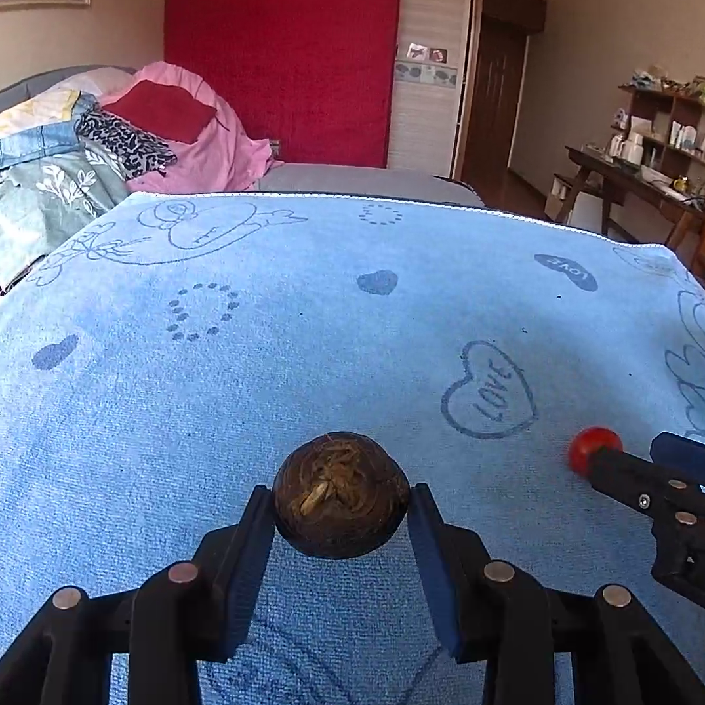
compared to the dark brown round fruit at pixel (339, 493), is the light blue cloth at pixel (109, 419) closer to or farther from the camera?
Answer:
Farther
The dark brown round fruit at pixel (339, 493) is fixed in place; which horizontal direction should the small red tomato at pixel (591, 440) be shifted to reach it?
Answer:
Left
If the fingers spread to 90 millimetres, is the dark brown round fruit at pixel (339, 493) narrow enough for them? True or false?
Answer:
True
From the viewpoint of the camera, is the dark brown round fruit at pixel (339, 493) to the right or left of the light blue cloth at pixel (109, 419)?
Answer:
Right
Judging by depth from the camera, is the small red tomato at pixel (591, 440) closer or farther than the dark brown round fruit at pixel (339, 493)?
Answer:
Farther
